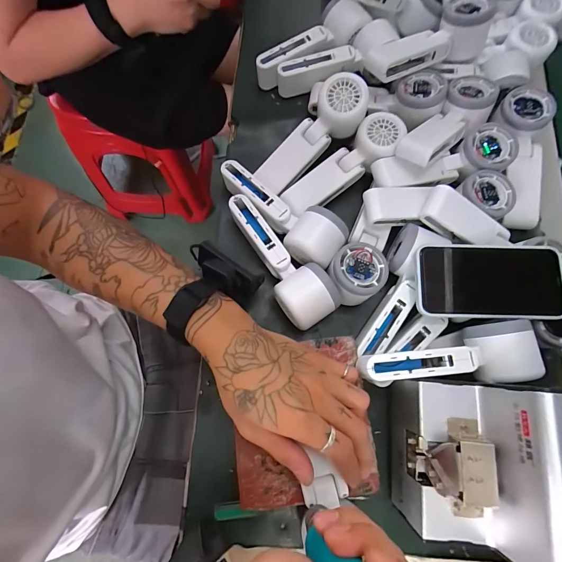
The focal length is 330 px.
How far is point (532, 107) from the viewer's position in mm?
389

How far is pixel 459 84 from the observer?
40.2 centimetres

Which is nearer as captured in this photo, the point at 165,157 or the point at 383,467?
the point at 383,467

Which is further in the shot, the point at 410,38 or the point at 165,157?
the point at 165,157

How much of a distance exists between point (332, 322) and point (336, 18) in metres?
0.389

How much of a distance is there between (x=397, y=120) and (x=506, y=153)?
0.129 m

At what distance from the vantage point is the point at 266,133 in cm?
43.3

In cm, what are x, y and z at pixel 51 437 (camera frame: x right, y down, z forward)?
(-21.5, 14.6, 30.6)

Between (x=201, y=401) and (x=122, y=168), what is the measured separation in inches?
42.29

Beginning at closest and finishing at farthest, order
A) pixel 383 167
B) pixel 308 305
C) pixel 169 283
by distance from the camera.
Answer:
pixel 169 283 < pixel 308 305 < pixel 383 167

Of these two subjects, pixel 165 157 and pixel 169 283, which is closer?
pixel 169 283

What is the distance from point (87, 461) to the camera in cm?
36.4

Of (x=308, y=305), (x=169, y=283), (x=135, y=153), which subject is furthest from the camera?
(x=135, y=153)

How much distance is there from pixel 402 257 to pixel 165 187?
105.7 cm

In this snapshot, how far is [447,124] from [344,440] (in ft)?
1.203

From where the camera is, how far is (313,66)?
0.411 m

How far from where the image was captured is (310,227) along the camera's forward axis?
1.150ft

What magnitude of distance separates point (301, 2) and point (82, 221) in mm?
626

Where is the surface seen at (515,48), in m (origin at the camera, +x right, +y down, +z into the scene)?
(0.298, -0.295, 0.417)

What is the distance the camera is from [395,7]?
16.63 inches

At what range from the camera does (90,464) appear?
373 millimetres

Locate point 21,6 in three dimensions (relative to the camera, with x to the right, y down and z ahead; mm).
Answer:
(-313, -332, 396)

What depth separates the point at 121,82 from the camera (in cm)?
53.1
